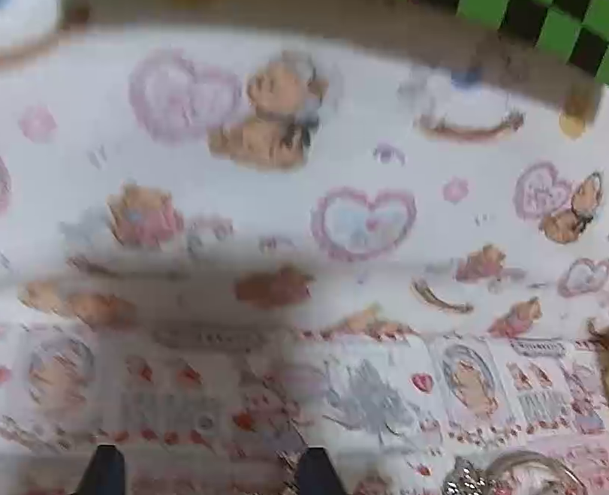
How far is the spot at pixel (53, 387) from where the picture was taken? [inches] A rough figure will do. Approximately 6 in.
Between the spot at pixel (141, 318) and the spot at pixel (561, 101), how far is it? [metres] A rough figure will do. Approximately 0.18 m.
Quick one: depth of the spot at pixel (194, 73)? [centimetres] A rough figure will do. Approximately 11 cm.
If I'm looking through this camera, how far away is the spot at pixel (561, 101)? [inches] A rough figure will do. Approximately 5 in.
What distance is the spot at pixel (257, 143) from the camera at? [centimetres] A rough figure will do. Approximately 13 cm.
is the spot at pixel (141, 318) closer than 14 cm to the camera No.
